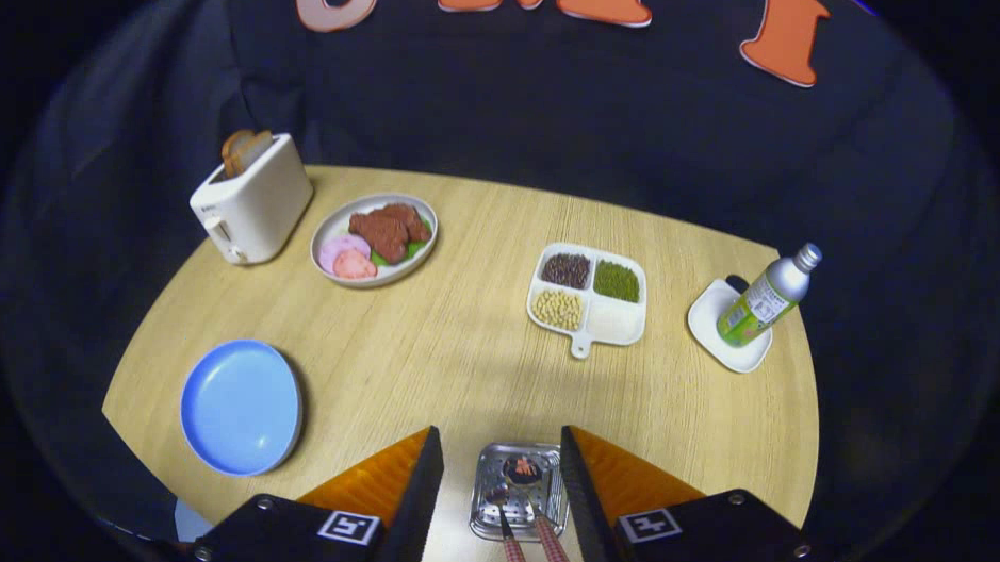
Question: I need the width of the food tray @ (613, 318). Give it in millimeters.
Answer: 154 millimeters

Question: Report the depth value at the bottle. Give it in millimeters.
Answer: 296 millimeters

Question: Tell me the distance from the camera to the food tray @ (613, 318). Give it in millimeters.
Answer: 407 millimeters

